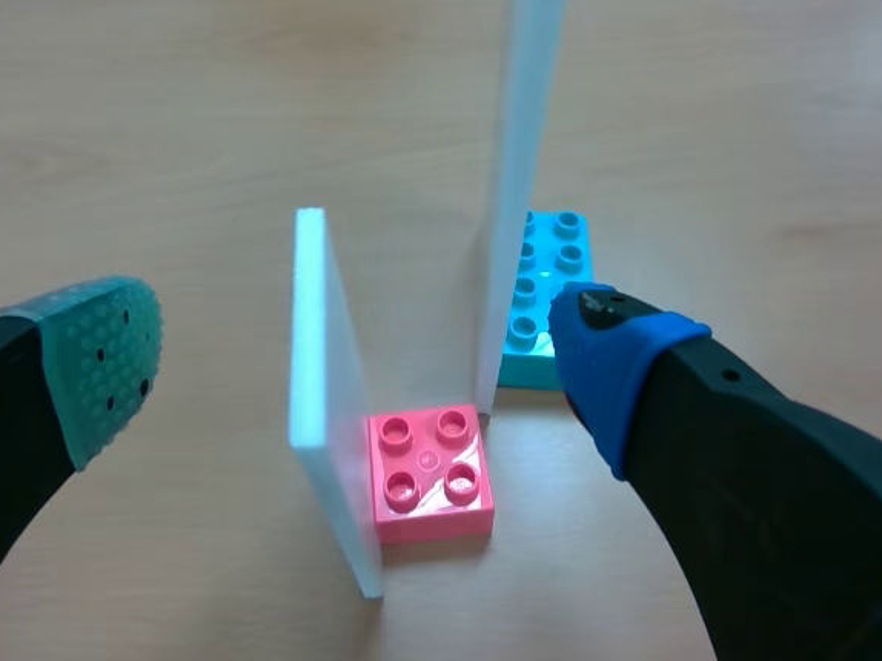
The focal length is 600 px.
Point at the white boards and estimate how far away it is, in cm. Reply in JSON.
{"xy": [318, 386], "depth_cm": 9.7}
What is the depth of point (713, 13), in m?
0.34
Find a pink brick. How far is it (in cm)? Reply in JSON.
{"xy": [431, 474], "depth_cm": 16.5}
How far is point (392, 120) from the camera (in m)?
0.30
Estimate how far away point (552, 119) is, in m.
0.29
